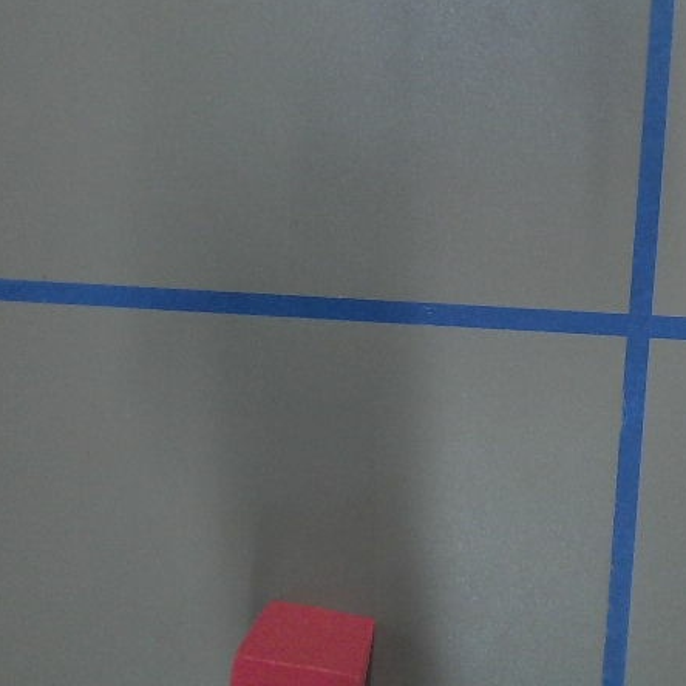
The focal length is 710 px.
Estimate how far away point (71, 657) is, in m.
0.33
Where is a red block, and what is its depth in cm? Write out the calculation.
Position in the image: (297, 646)
Edge pixels: (241, 644), (371, 644)
Apparent size = 371 - 241 = 130 px
Real size ≈ 5.4 cm
Depth = focal length × real size / apparent size = 710 × 5.4 / 130 = 29.5 cm
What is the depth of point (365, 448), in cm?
32.3
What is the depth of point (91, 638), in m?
0.33
